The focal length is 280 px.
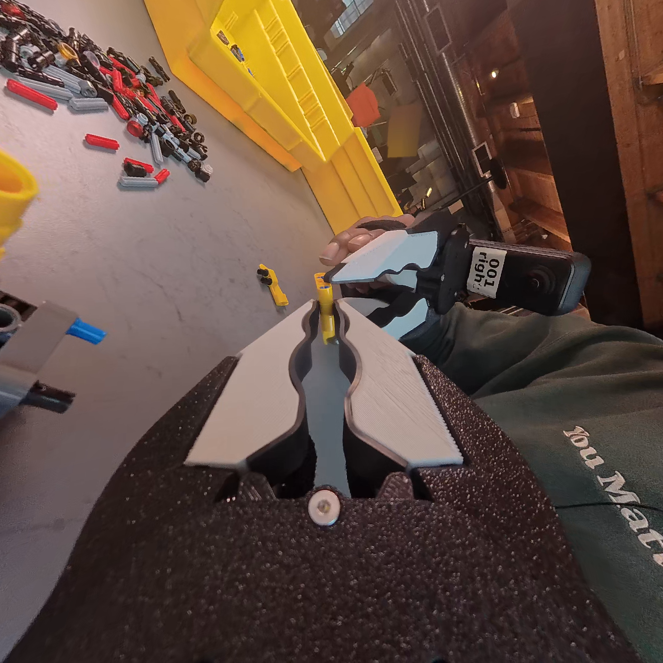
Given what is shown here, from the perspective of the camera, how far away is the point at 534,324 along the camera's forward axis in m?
0.372

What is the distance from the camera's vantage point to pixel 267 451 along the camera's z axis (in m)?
0.066

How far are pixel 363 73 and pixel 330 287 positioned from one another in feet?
19.129

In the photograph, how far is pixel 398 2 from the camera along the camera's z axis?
12.568 ft

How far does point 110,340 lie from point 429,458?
12.6 cm

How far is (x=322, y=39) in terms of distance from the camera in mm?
3931

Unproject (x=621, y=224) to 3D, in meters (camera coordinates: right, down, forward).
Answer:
(3.383, -1.247, 3.246)

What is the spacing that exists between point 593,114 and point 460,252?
168.54 inches

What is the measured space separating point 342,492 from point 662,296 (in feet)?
18.124

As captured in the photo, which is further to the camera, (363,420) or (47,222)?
(47,222)

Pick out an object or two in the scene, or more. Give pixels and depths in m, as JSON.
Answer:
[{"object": "white lettered sticker", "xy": [486, 272], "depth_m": 0.235}]

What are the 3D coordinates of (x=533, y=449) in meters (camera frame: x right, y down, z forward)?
(0.185, 0.108, 0.255)

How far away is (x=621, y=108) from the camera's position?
9.012 feet

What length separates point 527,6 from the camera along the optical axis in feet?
9.053

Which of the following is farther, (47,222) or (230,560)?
(47,222)

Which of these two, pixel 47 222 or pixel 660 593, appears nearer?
pixel 47 222

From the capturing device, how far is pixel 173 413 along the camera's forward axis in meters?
0.074

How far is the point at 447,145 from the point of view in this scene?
4998 mm
